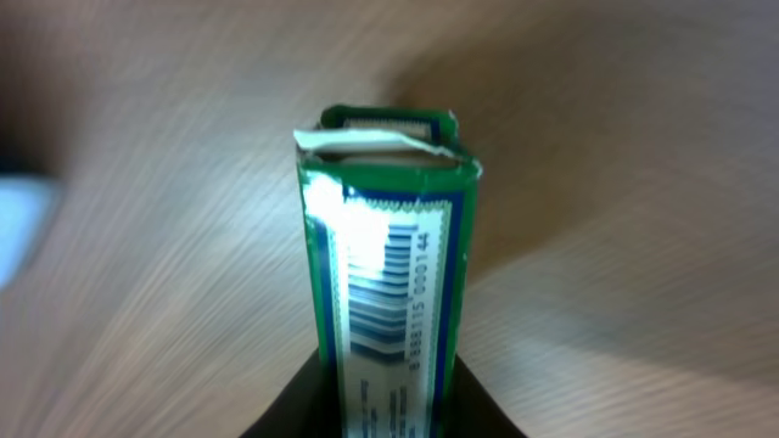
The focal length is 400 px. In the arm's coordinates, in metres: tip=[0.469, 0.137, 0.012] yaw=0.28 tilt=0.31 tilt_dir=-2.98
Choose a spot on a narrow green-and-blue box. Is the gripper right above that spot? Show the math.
Narrow green-and-blue box: pixel (390, 260)
Where the gripper would land: (408, 311)
Offset right in the image ≈ 0.009 m, after correcting for the viewing angle (in raw pixels, the point is left of the landing spot)
Offset up in the image ≈ 0.041 m
Image right, in the arm's axes = (cos(yaw), sin(yaw)) = (cos(0.28), sin(0.28)) = (0.961, 0.276)
Image up, in the arm's axes = (-sin(yaw), cos(yaw)) = (-0.276, 0.961)
Move = offset right * image right + offset up * image up = 0.009 * (0.961, 0.276) + 0.041 * (-0.276, 0.961) = (-0.003, 0.042) m
New position = tip + move = (0.469, 0.137) + (-0.003, 0.042) = (0.466, 0.179) m
Distance to move = sqrt((-0.003)^2 + 0.042^2) = 0.042 m
Lined up (within 0.02 m)? 0.042 >= 0.02, so no
